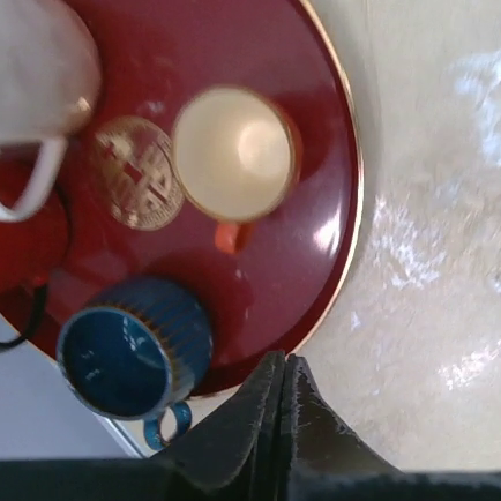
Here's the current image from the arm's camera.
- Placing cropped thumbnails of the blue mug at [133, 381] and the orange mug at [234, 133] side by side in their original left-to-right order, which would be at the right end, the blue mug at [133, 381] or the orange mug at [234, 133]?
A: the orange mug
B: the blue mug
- A
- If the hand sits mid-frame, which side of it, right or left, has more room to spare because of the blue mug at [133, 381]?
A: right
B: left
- A
